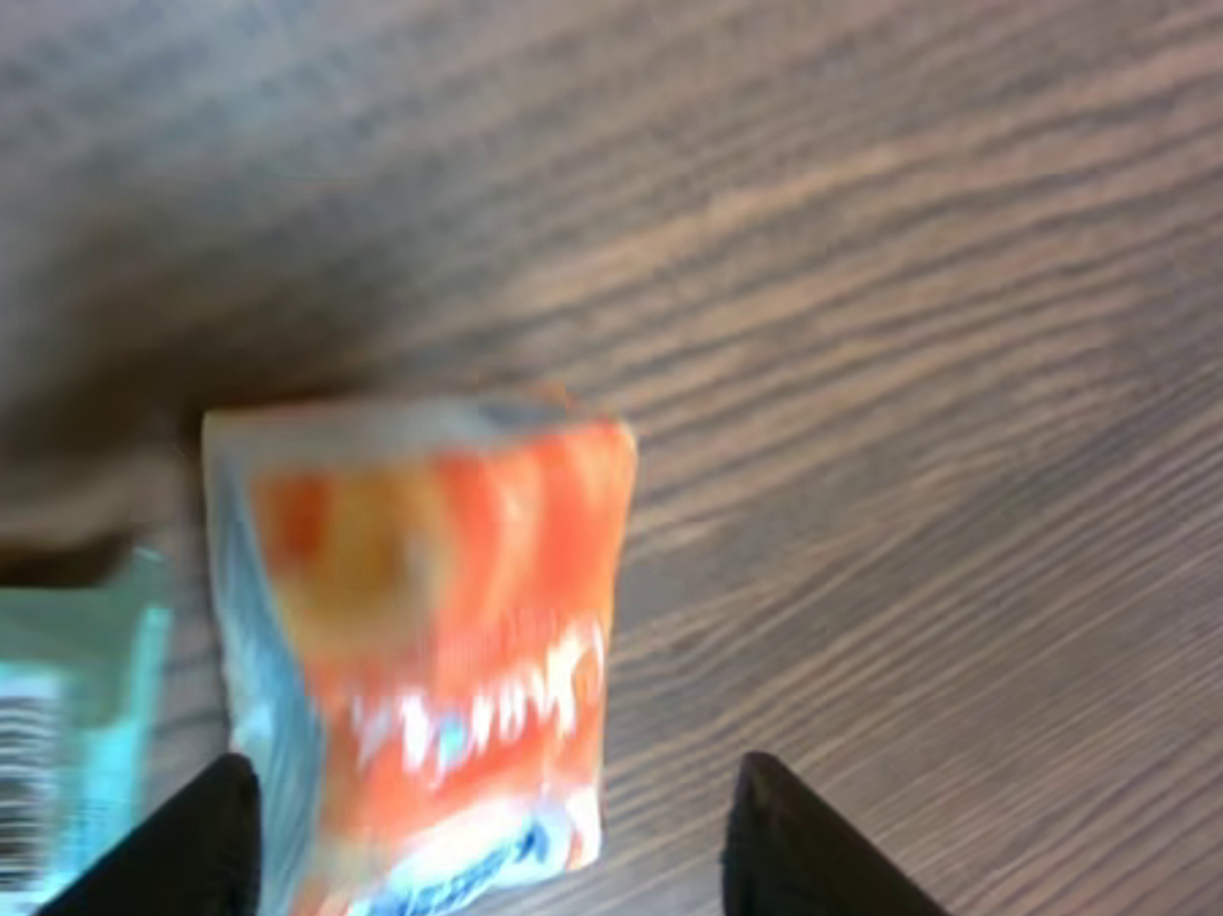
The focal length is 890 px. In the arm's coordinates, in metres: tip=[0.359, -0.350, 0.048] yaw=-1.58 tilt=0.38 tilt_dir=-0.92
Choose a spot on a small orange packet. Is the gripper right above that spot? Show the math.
Small orange packet: pixel (414, 517)
Spot straight below the gripper: (429, 717)
Error right in the picture ≈ 0.000 m
Error up in the picture ≈ 0.026 m
Picture right, in the arm's axes = (cos(yaw), sin(yaw)) = (cos(-1.58), sin(-1.58)) = (-0.009, -1.000)
Picture up, in the arm's axes = (-sin(yaw), cos(yaw)) = (1.000, -0.009)
Move = error right × picture right + error up × picture up = 0.000 × (-0.009, -1.000) + 0.026 × (1.000, -0.009) = (0.026, 0.000) m
Goal = tip + move = (0.359, -0.350) + (0.026, 0.000) = (0.385, -0.350) m
Distance to move = √(0.026² + 0.000²) = 0.026 m
Lined up (within 0.02 m)? 0.026 ≥ 0.02, so no
